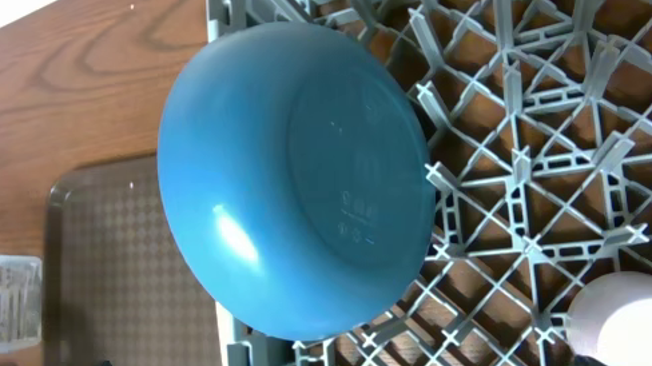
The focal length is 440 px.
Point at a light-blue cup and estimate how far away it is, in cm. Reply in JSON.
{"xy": [298, 191], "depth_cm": 20.8}
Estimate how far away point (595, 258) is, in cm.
30.6
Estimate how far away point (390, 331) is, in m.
0.312
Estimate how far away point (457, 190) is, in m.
0.339
